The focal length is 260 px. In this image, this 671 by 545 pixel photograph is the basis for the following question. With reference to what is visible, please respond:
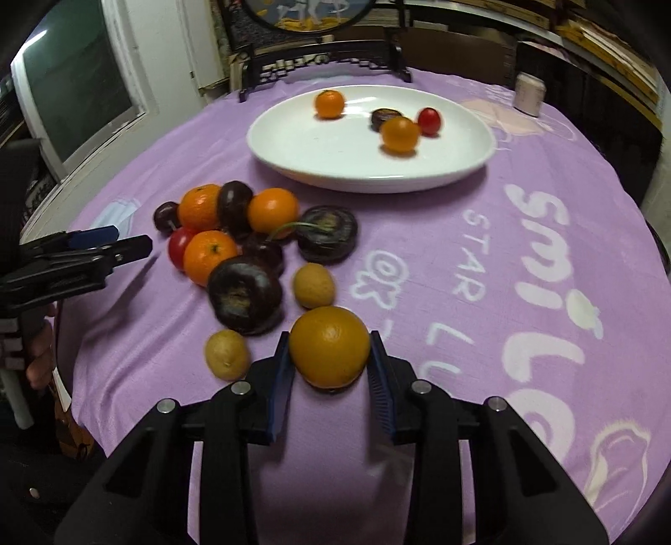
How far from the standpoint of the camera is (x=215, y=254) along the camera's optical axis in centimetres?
14.4

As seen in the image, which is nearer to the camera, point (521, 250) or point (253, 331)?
point (253, 331)

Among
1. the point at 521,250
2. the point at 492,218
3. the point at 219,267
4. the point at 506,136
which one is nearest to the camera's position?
the point at 219,267

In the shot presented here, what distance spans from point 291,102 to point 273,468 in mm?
366

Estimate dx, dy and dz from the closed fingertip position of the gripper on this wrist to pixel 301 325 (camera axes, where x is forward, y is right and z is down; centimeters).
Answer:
(-2.1, -1.4, -1.4)

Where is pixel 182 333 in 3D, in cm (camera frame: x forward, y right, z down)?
(14.0, -9.5, 3.8)

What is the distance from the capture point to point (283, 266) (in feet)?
0.536

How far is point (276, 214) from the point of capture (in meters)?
0.159

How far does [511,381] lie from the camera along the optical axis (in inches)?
4.12

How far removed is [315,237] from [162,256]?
0.449 feet

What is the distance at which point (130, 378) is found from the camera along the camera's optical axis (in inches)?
4.71

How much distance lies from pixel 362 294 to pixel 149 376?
5.66 inches

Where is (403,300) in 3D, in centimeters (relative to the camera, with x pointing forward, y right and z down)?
(14.3, 4.0, 1.5)

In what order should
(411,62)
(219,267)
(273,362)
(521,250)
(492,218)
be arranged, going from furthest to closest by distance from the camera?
(411,62) > (492,218) > (521,250) > (219,267) > (273,362)

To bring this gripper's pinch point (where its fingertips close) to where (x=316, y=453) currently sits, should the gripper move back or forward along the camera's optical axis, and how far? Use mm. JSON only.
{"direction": "back", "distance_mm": 33}

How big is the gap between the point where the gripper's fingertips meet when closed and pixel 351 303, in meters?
0.027

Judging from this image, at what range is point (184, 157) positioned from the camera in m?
0.295

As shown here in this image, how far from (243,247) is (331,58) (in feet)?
1.861

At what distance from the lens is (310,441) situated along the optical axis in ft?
0.329

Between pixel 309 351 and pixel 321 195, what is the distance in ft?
0.458

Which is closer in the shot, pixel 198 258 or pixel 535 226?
pixel 198 258

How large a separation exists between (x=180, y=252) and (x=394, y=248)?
14.7 centimetres

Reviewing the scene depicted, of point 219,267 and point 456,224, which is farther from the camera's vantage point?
point 456,224

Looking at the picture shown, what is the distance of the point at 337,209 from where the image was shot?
16.3 centimetres

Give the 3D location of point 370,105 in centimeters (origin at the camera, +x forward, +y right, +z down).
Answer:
(29.7, 5.3, -23.0)

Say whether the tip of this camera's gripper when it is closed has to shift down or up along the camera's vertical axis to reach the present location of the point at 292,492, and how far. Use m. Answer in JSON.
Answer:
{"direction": "down", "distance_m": 0.062}

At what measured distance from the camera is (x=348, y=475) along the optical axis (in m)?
0.088
